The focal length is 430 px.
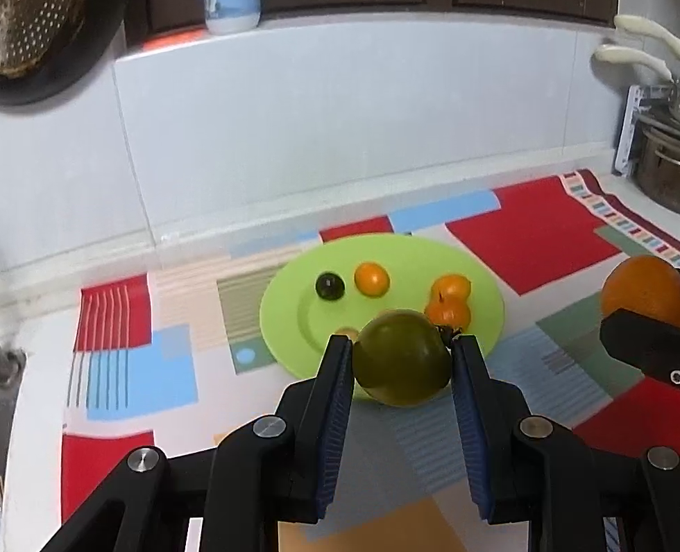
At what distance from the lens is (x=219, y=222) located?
1.516 feet

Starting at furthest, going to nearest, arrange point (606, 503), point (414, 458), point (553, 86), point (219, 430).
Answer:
point (553, 86)
point (219, 430)
point (414, 458)
point (606, 503)

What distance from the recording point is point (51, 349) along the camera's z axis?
1.242 feet

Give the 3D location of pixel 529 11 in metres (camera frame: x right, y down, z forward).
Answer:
(0.266, -0.385, 0.486)

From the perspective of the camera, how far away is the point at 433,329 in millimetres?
116

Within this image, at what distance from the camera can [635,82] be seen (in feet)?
1.77

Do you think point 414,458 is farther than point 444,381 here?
Yes

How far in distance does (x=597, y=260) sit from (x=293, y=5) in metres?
0.46

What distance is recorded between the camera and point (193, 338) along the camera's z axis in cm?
38.5

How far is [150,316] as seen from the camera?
1.342ft

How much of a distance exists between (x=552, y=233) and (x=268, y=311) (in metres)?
0.35

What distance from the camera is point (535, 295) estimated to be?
0.39 meters

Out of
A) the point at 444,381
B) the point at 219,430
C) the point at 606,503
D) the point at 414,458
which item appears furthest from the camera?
the point at 219,430

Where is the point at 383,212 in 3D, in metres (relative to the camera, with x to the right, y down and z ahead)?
(0.052, -0.076, 0.505)

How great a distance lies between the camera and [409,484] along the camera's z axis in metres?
0.26

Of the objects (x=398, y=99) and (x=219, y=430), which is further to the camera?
(x=398, y=99)

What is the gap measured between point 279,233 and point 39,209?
282 mm

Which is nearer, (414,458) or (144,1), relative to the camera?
(414,458)

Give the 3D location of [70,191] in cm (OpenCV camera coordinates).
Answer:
(-29.0, -8.1, 38.1)

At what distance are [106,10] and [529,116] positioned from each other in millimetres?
530

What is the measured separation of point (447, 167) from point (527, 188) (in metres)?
0.13

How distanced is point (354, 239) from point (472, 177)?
0.618 feet

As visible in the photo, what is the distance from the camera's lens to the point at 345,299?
0.41 metres
